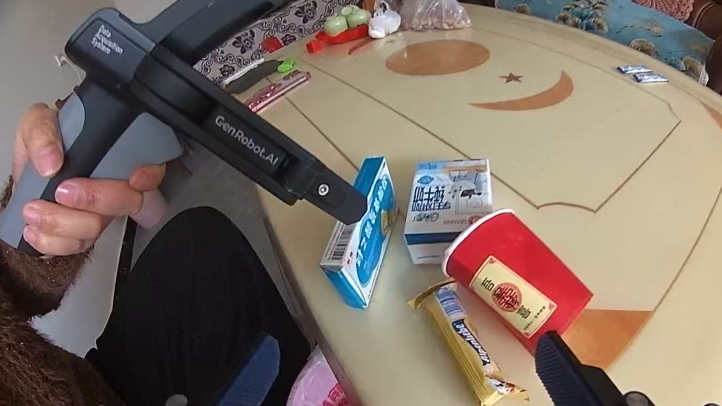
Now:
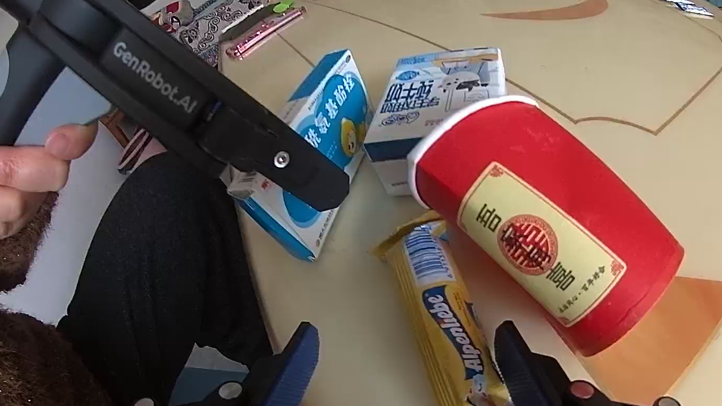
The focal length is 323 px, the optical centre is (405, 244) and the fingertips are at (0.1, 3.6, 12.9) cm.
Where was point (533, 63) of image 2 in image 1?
[510, 155]
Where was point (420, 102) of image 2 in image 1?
[438, 204]
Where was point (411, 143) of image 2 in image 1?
[437, 237]
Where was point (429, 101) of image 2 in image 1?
[444, 205]
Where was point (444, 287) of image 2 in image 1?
[463, 319]
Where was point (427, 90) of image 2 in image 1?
[441, 195]
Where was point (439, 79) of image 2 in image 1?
[448, 186]
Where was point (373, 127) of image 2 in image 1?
[408, 221]
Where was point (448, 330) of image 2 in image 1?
[469, 341]
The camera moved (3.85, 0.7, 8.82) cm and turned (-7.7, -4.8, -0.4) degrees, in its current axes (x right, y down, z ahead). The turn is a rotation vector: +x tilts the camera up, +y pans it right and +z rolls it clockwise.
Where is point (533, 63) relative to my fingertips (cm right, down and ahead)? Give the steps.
Same point in image 1: (510, 155)
Lens distortion: too large to triangulate
Estimated depth ≈ 21.0 cm
Right of the camera ≈ 10.1 cm
Down from the camera ≈ -14.3 cm
Offset = (right, down, depth) - fingertips = (10.1, -14.3, 21.0) - (0.1, 3.6, 12.9) = (10.0, -17.9, 8.1) cm
Between the fingers? no
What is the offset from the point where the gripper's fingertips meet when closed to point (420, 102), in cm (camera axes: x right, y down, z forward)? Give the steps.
Same point in image 1: (438, 204)
Lens distortion: too large to triangulate
Estimated depth ≈ 14.7 cm
Right of the camera ≈ 0.7 cm
Down from the camera ≈ -7.0 cm
Offset = (right, down, depth) - fingertips = (0.7, -7.0, 14.7) - (0.1, 3.6, 12.9) = (0.6, -10.6, 1.8) cm
Between the fingers? no
